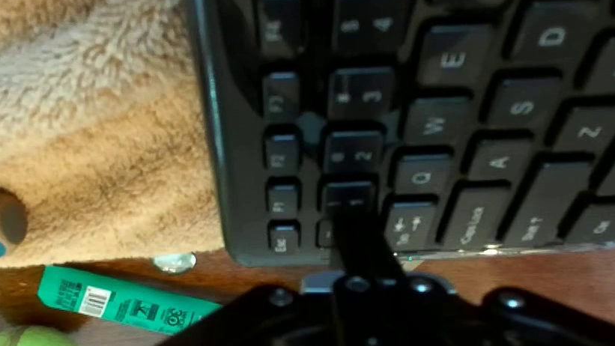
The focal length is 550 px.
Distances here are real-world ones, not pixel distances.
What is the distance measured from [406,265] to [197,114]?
13.0 cm

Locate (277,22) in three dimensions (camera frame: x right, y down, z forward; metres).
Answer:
(-0.006, -0.030, 0.111)

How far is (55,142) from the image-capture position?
17.4 centimetres

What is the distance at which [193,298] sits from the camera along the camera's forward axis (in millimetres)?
259

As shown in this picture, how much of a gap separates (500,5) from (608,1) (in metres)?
0.021

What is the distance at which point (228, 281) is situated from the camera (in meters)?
0.262

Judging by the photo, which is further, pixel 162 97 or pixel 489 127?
pixel 162 97

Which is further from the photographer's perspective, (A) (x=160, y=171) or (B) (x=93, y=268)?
(B) (x=93, y=268)

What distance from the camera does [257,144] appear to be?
137mm

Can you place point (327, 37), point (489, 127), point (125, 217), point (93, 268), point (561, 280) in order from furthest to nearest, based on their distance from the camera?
point (561, 280), point (93, 268), point (125, 217), point (489, 127), point (327, 37)

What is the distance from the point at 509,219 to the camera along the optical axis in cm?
16.4

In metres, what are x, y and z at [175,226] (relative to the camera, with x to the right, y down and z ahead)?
(-0.050, 0.020, 0.204)

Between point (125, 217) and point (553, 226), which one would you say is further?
point (125, 217)

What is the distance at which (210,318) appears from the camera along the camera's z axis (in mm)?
110

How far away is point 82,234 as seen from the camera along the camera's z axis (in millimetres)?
197

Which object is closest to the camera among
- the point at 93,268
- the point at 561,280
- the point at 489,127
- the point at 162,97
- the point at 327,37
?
the point at 327,37

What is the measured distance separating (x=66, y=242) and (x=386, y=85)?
0.140 meters

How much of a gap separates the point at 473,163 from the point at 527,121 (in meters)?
0.016

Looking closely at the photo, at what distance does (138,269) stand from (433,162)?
0.525ft

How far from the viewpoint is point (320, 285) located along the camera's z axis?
5.44 inches

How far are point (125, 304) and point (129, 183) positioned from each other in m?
0.089

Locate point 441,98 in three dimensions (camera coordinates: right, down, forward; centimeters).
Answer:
(3.0, -1.7, 12.8)

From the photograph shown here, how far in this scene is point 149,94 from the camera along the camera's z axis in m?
0.142
